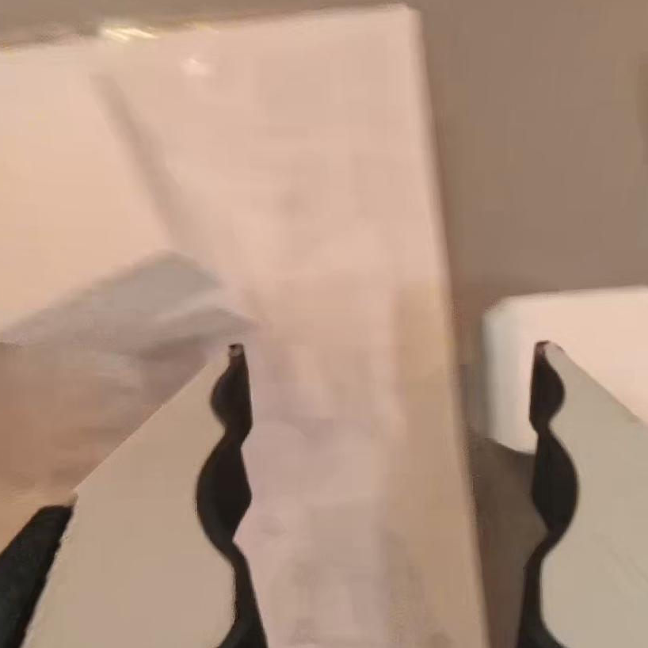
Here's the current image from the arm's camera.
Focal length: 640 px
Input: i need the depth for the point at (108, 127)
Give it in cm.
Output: 15.9 centimeters
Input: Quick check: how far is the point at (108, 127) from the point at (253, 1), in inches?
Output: 5.3 inches
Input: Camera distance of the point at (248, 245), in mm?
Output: 255 millimeters
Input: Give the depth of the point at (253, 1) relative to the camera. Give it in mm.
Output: 267 millimeters
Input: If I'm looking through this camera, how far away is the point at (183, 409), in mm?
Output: 113 millimeters
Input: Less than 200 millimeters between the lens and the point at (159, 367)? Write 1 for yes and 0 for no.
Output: 0
